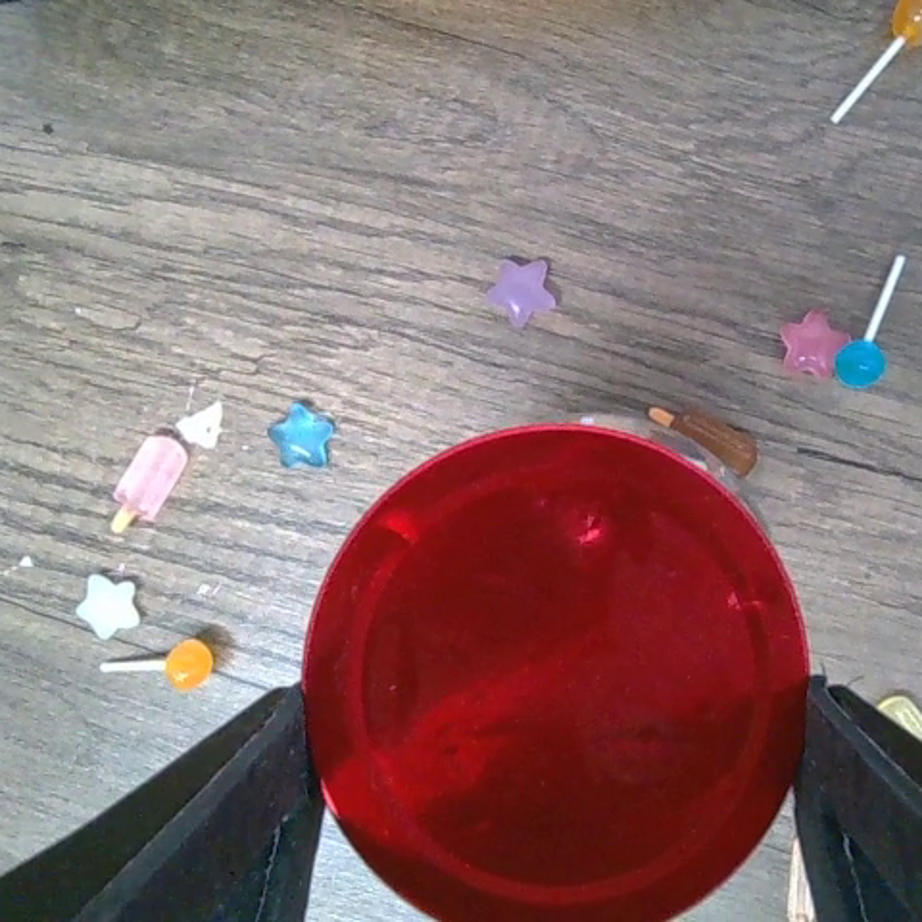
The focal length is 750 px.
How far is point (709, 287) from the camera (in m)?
0.234
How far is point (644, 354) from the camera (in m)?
0.236
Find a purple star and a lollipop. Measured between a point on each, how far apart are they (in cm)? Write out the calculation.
Purple star: at (521, 292), depth ≈ 23.6 cm
Lollipop: at (915, 29), depth ≈ 21.9 cm
Gap across the image ≈ 13.8 cm
Depth gap = 23.6 - 21.9 = 1.7 cm
Straight-line distance = sqrt(gap across the image^2 + depth gap^2) = sqrt(13.8^2 + 1.7^2) = 13.9 cm
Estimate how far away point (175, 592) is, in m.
0.251
